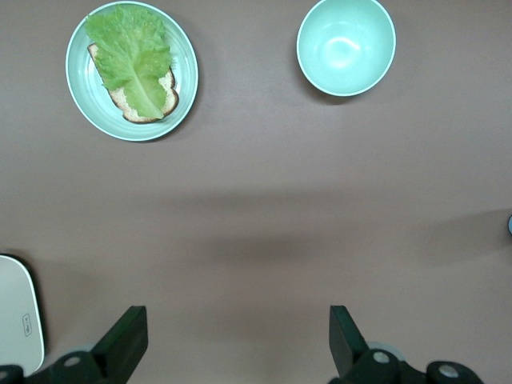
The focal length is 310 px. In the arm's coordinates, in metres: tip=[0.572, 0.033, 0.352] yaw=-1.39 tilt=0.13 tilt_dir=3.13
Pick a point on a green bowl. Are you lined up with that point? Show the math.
Green bowl: at (347, 38)
Going straight down, the gripper lands at: (257, 186)
Gap right in the picture ≈ 0.138 m
Gap up in the picture ≈ 0.224 m
Picture right, in the arm's axes = (cos(yaw), sin(yaw)) = (cos(-1.39), sin(-1.39)) = (0.180, -0.984)
Picture up, in the arm's axes = (-sin(yaw), cos(yaw)) = (0.984, 0.180)
Move = gap right × picture right + gap up × picture up = 0.138 × (0.180, -0.984) + 0.224 × (0.984, 0.180) = (0.245, -0.095) m
New position = tip + move = (0.572, 0.033) + (0.245, -0.095) = (0.817, -0.062) m
Length of the move = √(0.245² + (-0.095)²) = 0.263 m
Lined up (within 0.02 m)? 0.263 ≥ 0.02, so no
